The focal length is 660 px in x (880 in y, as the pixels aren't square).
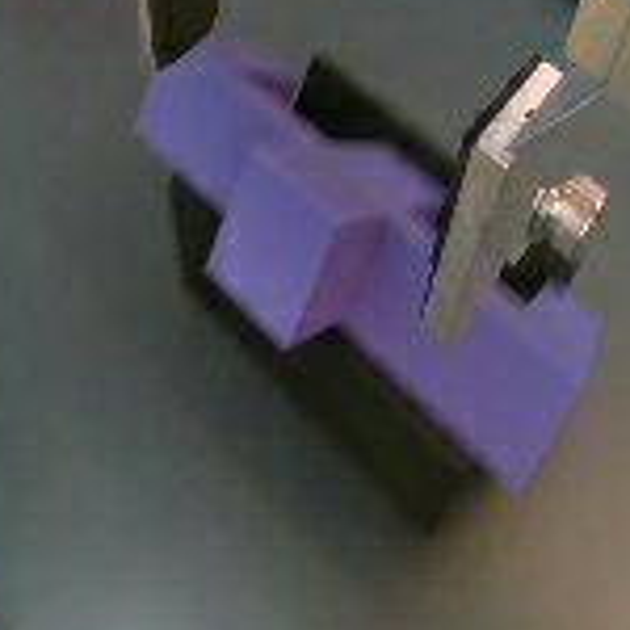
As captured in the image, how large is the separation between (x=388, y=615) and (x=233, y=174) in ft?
0.398

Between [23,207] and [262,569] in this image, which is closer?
[262,569]

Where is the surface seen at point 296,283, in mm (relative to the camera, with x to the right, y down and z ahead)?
(-5, -6, 175)

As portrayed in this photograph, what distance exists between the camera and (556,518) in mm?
242

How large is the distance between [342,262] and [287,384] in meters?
0.072

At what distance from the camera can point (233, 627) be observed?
216mm

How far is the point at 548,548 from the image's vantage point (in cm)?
23.7

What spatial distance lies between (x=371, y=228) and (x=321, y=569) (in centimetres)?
9.2

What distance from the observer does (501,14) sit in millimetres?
348

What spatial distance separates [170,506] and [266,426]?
0.041 meters

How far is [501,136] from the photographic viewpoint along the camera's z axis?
4.25 inches

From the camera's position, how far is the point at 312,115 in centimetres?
27.6

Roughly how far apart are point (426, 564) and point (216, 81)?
0.142m

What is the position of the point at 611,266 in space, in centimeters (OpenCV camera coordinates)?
(12.5, -1.6, 28.8)

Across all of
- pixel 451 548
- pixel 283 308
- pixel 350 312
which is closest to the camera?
pixel 283 308

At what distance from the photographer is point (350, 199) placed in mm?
186

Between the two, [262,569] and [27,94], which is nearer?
[262,569]

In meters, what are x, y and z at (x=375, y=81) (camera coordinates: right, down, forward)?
(0.029, -0.086, 0.322)

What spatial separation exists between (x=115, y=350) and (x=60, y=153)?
0.084m

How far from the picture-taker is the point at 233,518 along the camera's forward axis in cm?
23.1

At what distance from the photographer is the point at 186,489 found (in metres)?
0.234

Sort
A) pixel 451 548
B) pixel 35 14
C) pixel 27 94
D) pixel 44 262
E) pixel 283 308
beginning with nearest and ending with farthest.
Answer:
pixel 283 308 < pixel 451 548 < pixel 44 262 < pixel 27 94 < pixel 35 14

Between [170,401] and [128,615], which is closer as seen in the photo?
[128,615]
